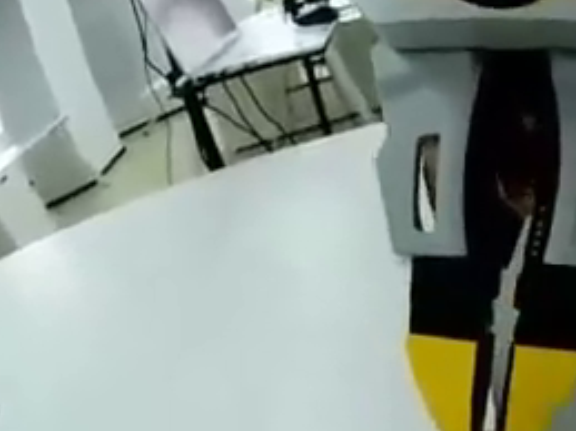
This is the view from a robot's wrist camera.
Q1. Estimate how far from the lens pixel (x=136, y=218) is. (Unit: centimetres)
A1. Maybe 77.4 cm.

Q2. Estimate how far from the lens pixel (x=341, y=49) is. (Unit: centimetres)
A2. Maybe 193.0 cm.

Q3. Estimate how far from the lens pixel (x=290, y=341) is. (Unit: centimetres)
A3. Maybe 39.4 cm.

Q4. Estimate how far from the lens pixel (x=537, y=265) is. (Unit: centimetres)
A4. Maybe 11.2 cm.

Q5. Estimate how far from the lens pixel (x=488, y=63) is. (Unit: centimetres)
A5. Maybe 11.7 cm.

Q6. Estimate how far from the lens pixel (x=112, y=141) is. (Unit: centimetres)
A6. Maybe 454.2 cm.

